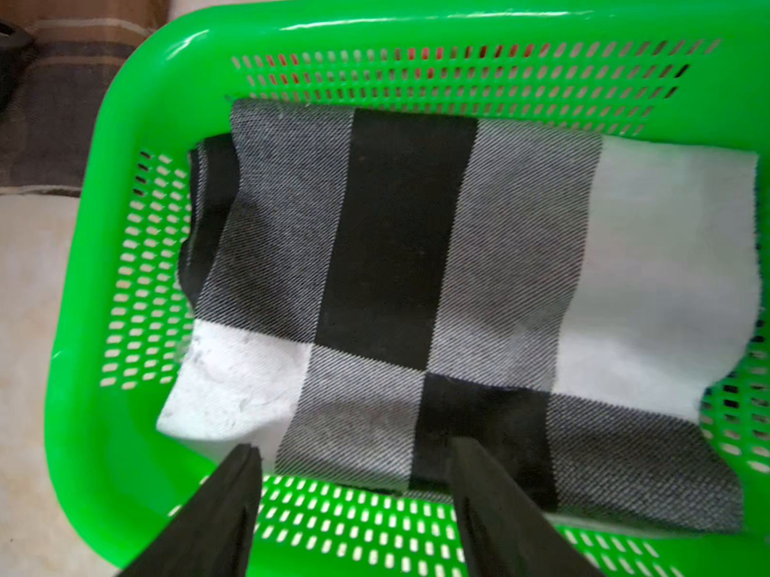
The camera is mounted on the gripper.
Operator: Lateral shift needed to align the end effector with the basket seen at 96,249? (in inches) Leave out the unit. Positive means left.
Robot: 5.5
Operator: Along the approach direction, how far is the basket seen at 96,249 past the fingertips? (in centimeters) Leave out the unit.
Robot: 10.4
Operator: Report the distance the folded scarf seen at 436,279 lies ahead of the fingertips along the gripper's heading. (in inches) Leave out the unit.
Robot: 5.0
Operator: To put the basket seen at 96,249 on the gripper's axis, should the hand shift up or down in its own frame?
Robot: up
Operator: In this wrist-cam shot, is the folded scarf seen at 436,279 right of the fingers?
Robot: Yes.
